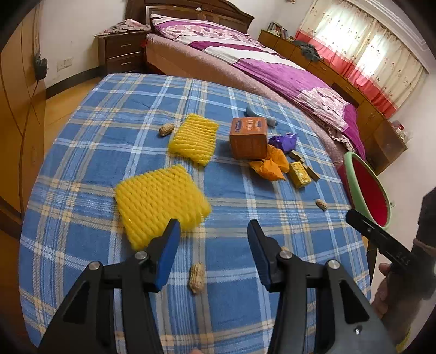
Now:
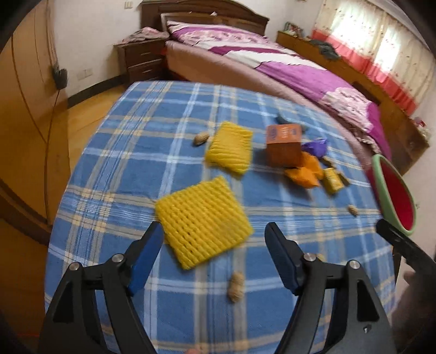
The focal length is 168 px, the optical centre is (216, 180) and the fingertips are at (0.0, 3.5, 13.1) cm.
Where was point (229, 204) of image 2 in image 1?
[188, 194]
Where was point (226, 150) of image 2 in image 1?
[189, 141]
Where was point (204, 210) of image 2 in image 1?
[163, 199]
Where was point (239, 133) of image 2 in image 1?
[204, 125]
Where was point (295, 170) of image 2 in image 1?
[259, 162]
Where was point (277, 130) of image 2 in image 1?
[242, 122]
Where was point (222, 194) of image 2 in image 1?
[182, 183]
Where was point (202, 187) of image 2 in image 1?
[161, 175]
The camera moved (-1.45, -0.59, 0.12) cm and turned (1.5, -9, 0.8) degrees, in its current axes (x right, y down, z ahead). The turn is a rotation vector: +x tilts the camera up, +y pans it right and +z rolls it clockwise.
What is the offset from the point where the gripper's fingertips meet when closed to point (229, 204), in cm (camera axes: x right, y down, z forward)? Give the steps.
Same point in image 1: (188, 194)
Lens distortion: small
Corrected for the turn = (188, 194) rotated by (-1.5, 9, -0.8) degrees = (215, 198)
Parallax in x = 215 - 229 = -14 px
Pixels from centre = 215 - 216 = -1 px
Depth = (focal length * move right - pixels from centre * move ahead) / parallax = (168 * (-1.45) - (-1) * 0.12) / (-14) = (-243.6 - (-0.12)) / (-14) = -243.48 / (-14) = 17.4 cm
Right of the camera = (x - centre x) * depth / focal length = (229 - 216) * 17.4 / 168 = 1.3 cm
Down from the camera = (y - centre y) * depth / focal length = (204 - 180) * 17.4 / 168 = 2.5 cm
Offset = (right, down, depth) - fingertips = (1.3, 2.5, 17.4) - (0.0, 3.5, 13.1) = (1.3, -1.0, 4.3) cm
Between the fingers? no
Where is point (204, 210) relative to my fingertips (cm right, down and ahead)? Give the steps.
Same point in image 1: (163, 199)
Lens distortion: too large to triangulate
Estimated depth: about 16.7 cm
Right of the camera = (x - centre x) * depth / focal length = (204 - 216) * 16.7 / 168 = -1.2 cm
Down from the camera = (y - centre y) * depth / focal length = (210 - 180) * 16.7 / 168 = 3.0 cm
Offset = (right, down, depth) - fingertips = (-1.2, 3.0, 16.7) - (0.0, 3.5, 13.1) = (-1.2, -0.5, 3.6) cm
Between the fingers? no
